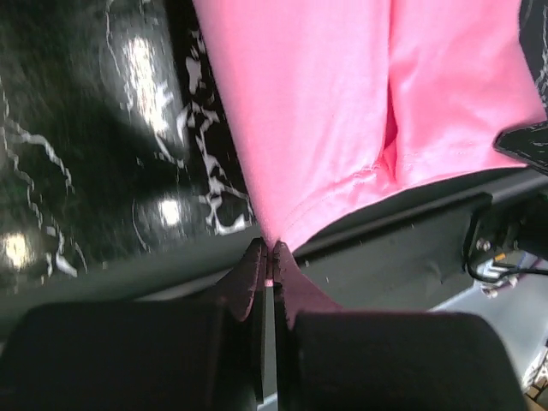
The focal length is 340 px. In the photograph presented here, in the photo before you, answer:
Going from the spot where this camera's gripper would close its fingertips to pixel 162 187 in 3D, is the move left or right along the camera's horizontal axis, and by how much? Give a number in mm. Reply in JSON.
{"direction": "left", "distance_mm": 55}

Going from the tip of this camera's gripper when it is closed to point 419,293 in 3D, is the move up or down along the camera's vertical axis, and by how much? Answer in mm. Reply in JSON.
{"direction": "down", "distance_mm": 66}

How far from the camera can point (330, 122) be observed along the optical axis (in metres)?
0.181

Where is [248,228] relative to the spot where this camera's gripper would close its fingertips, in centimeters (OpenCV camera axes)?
(-1.4, -0.7, 5.6)

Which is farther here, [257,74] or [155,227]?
[155,227]

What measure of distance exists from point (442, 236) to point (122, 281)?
279mm

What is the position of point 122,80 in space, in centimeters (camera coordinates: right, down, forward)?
(-6.6, -5.5, 14.3)

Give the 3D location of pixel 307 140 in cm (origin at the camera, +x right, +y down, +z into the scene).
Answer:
(1.7, -3.5, 17.5)

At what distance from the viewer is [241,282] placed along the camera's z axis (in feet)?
0.318

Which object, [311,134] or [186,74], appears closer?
[186,74]

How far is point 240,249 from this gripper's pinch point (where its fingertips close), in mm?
63

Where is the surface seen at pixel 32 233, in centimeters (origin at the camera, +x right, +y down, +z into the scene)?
(-10.8, 1.1, 14.8)

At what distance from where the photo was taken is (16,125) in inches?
5.14

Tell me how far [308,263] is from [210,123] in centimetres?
12.3

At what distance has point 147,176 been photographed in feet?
0.536

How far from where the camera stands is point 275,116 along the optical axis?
160 mm

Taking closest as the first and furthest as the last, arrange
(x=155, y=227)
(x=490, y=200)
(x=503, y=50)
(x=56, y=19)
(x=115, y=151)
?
(x=56, y=19), (x=115, y=151), (x=155, y=227), (x=503, y=50), (x=490, y=200)

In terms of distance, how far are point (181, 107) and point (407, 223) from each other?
21.1 centimetres

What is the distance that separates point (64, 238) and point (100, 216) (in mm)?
19

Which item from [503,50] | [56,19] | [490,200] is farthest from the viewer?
[490,200]

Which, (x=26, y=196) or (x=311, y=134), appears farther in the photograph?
(x=311, y=134)

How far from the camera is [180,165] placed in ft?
0.555

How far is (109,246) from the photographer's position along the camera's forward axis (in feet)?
0.547

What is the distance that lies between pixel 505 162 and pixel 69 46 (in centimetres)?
25.5

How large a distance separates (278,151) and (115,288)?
11.3 cm

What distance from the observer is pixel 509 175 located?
356 mm

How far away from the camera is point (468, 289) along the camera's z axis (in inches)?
15.38
